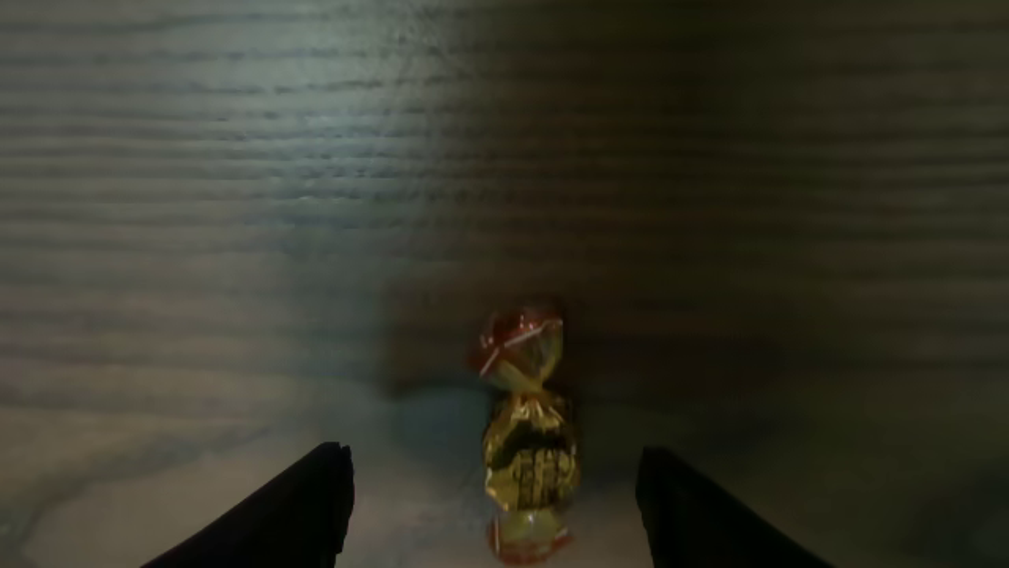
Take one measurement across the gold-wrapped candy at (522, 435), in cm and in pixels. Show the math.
Physical size ~ 1.7 cm
Endpoints: (483, 439), (573, 431)
Apparent size = sqrt((573 - 483)**2 + (439 - 431)**2) = 90 px
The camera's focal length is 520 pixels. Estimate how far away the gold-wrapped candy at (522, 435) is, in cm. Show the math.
Distance from the camera = focal length * physical size / apparent size = 520 * 1.7 / 90 = 9.8 cm
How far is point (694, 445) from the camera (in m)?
0.11
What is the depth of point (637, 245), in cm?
9.7
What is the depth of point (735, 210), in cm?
9.4
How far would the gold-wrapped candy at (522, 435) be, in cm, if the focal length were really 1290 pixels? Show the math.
Distance from the camera = focal length * physical size / apparent size = 1290 * 1.7 / 90 = 24.4 cm
